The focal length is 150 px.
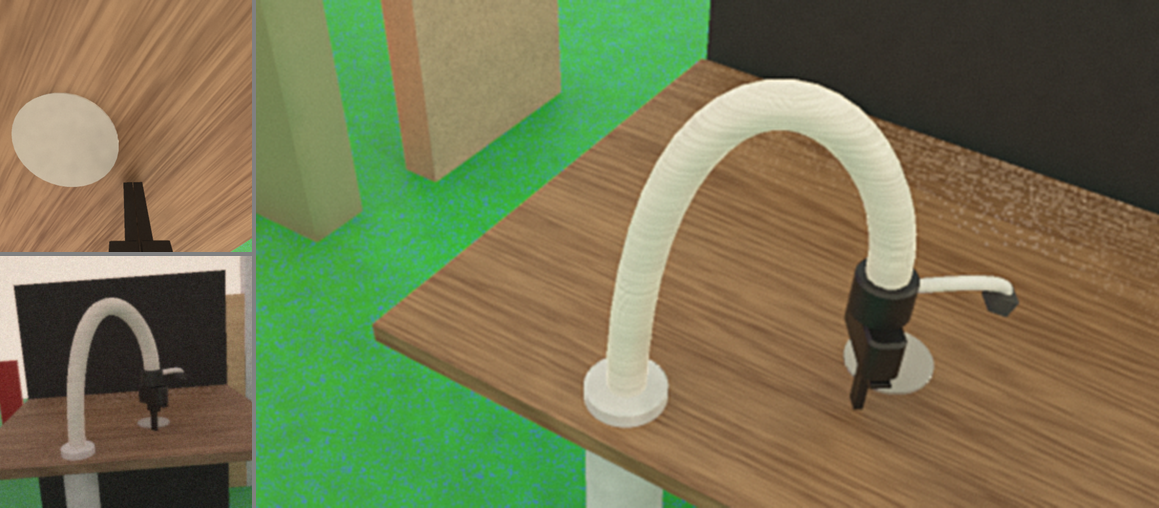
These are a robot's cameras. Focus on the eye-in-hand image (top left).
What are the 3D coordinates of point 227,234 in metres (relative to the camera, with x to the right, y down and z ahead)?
(0.134, 0.144, 0.210)

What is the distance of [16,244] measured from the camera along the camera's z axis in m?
0.207

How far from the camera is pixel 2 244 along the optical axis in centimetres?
20.6

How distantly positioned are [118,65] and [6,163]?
0.153 meters

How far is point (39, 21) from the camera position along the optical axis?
11.0 centimetres

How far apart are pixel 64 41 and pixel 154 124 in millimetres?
102

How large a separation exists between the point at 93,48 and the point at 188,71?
0.079 m

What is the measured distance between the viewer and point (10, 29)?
0.363ft

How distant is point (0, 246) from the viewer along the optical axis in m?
0.208

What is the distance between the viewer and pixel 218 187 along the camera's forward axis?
0.178 meters

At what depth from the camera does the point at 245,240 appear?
216 mm

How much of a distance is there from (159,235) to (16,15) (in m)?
0.278

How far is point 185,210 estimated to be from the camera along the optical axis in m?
0.191

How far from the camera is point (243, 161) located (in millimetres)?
165

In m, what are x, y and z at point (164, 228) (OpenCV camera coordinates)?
(0.049, 0.134, 0.203)

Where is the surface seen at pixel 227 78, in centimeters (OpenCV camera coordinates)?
(8.4, -3.9, 13.2)

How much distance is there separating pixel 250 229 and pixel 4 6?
1.138 feet
